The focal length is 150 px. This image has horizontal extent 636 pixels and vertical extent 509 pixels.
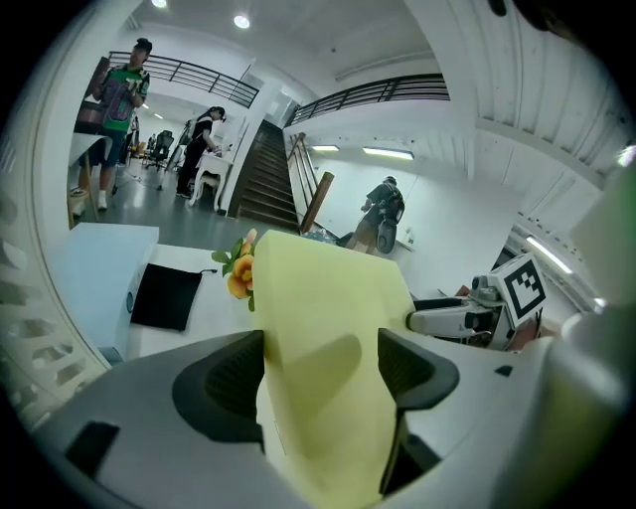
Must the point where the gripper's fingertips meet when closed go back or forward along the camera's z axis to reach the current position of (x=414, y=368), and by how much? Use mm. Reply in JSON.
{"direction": "back", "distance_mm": 46}

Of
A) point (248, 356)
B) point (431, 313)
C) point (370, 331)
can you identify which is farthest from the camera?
point (431, 313)

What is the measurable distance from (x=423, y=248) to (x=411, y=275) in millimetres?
546

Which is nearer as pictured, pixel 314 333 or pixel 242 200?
pixel 314 333

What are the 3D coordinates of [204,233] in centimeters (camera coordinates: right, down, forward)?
(-123.1, -24.8, 135.1)

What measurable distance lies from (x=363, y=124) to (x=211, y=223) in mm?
3136

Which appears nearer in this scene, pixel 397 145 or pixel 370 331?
pixel 370 331

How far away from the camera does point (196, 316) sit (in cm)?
20.7

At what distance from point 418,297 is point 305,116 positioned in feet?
18.685

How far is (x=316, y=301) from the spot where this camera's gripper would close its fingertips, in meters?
0.022

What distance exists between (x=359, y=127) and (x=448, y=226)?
2566 mm

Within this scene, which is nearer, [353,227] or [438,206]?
[438,206]

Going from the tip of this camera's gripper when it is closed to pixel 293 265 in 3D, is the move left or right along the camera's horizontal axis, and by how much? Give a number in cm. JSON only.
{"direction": "left", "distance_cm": 2.9}

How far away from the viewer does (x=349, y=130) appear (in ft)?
9.018

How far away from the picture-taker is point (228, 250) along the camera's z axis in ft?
4.347

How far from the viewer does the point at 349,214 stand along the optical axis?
3.627 meters

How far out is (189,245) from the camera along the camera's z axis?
3.580 ft

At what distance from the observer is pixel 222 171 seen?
173.2cm

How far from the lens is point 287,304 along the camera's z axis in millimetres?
104

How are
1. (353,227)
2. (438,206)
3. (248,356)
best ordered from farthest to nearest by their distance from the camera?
(353,227)
(438,206)
(248,356)

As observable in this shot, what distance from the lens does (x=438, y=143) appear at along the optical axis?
1.747m

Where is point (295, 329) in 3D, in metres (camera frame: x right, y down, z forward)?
(-0.018, 0.052, 0.099)

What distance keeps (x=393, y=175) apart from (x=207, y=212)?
3.567 metres

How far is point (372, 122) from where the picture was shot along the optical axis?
6.980 feet

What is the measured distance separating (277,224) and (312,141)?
3433 millimetres

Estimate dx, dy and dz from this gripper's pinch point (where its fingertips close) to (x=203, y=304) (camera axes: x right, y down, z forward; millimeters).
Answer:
(-228, 37, 123)

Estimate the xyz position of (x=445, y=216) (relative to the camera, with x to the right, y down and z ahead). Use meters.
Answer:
(2.186, -0.706, 2.134)
